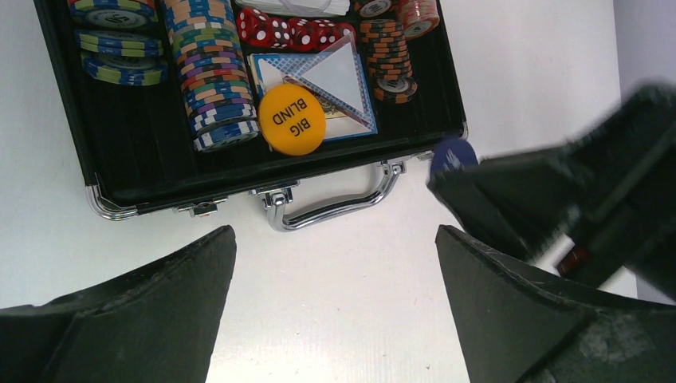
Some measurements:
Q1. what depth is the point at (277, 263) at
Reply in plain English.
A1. Looking through the camera, the point at (277, 263) is about 10 inches away.

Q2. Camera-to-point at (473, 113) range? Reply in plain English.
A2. The z-distance from the camera to the point at (473, 113) is 15 inches.

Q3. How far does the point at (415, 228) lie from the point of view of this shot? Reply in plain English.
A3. From the viewpoint of this photo, the point at (415, 228) is 13 inches away.

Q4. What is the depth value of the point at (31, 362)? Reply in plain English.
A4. Along the camera's viewing axis, the point at (31, 362) is 2 inches out.

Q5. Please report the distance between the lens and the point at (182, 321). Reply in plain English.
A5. The point at (182, 321) appears at a camera distance of 4 inches.

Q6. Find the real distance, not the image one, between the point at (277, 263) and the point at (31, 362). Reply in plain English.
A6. As the crow flies, the point at (277, 263) to the point at (31, 362) is 8 inches.

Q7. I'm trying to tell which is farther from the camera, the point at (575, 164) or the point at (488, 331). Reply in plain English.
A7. Of the two, the point at (575, 164) and the point at (488, 331), the farther is the point at (575, 164).

